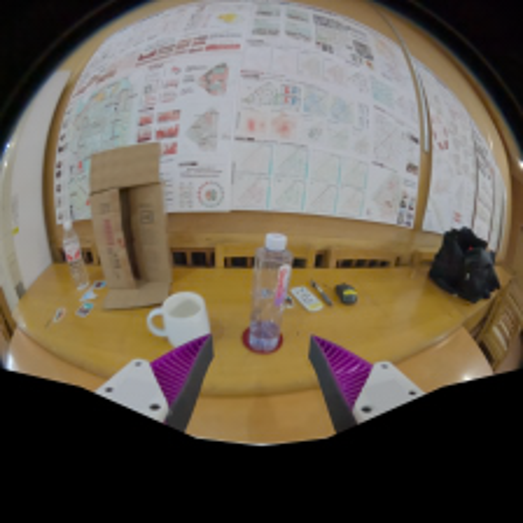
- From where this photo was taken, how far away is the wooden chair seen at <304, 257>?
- 73.9 cm
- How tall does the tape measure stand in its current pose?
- 4.0 cm
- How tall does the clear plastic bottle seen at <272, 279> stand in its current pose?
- 23.5 cm
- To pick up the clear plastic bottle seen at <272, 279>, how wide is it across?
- 5.3 cm
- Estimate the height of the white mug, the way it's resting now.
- 9.6 cm
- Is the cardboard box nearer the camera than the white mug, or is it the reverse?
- the white mug
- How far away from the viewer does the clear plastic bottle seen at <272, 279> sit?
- 30.7 cm
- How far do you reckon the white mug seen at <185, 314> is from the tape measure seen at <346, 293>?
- 43.0 cm
